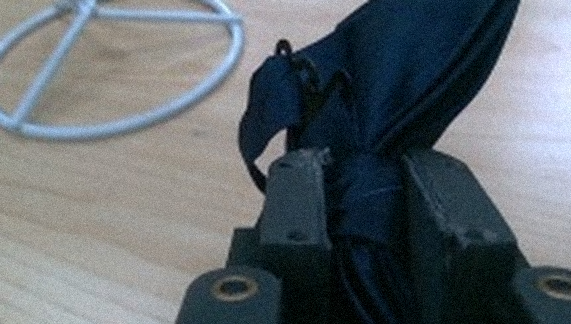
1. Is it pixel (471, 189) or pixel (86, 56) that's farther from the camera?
Pixel (86, 56), it's more distant.
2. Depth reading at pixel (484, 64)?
I'd estimate 11.1 cm.
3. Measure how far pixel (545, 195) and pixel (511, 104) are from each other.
approx 5.3 cm
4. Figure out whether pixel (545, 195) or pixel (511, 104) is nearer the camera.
That would be pixel (545, 195).
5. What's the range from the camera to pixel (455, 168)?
I'd say 9.6 cm.
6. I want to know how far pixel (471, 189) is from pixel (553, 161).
15.5 cm or so.
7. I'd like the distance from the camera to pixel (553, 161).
About 22.3 cm.
